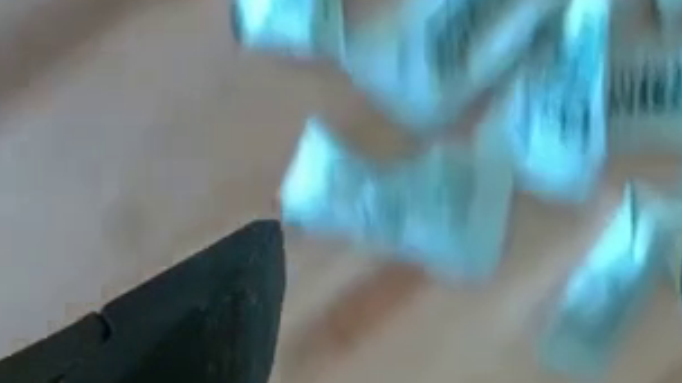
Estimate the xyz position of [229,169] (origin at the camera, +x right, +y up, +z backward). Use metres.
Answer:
(-0.027, 0.006, -0.188)

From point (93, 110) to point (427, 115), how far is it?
8.2 centimetres

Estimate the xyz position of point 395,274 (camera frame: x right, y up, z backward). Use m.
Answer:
(0.016, -0.023, -0.204)

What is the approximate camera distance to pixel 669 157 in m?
0.208

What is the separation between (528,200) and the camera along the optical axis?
0.204 meters

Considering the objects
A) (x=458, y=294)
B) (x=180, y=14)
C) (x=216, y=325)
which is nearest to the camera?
(x=216, y=325)

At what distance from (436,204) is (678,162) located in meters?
0.078

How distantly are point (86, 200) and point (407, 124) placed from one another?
81 mm

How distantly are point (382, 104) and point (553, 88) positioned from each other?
0.154 ft

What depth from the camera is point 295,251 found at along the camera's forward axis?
197 millimetres

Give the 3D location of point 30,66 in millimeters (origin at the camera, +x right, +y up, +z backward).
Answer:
(-71, 29, -175)

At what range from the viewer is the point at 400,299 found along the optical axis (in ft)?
0.675

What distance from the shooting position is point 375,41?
0.183 m

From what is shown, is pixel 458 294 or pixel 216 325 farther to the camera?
pixel 458 294

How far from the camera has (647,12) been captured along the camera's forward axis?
0.641 ft

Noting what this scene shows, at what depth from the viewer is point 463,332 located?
0.696 feet

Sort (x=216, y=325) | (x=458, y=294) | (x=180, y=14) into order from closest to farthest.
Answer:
(x=216, y=325) → (x=180, y=14) → (x=458, y=294)

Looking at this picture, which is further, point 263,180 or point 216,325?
point 263,180

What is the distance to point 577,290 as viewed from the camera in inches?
8.38

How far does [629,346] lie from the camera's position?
0.735 feet

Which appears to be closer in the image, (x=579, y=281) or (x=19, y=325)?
(x=19, y=325)

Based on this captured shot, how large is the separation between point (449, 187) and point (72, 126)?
0.094m
